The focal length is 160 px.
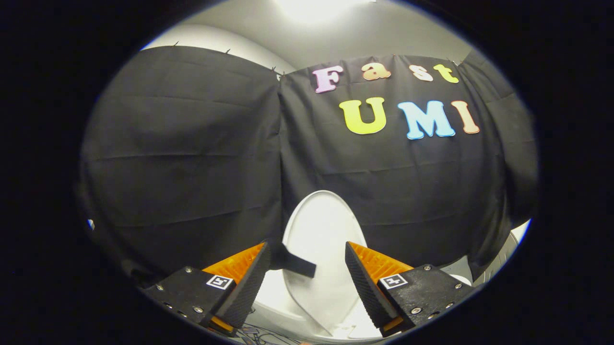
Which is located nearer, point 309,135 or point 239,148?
point 239,148

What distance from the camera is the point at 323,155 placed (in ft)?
3.493

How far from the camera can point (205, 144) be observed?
0.731m

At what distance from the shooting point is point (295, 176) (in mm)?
1086

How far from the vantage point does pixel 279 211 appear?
99.8 centimetres

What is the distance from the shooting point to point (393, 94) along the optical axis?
881mm

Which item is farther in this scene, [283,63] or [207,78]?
[283,63]

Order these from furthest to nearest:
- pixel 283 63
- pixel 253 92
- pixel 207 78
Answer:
1. pixel 283 63
2. pixel 253 92
3. pixel 207 78

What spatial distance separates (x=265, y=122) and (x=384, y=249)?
1.343 m

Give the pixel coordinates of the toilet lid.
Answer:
(321, 230)

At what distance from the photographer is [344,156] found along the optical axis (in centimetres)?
100.6

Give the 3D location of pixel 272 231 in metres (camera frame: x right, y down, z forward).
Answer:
(-0.245, 0.378, 0.912)

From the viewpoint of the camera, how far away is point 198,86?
2.232 ft

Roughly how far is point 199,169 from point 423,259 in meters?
1.532

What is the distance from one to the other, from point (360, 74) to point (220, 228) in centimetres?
165.2

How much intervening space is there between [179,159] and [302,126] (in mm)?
876

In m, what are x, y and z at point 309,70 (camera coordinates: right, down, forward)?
(-0.023, -1.270, 1.231)

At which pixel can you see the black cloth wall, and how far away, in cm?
(192, 167), 65.8 cm

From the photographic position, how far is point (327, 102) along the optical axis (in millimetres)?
1108
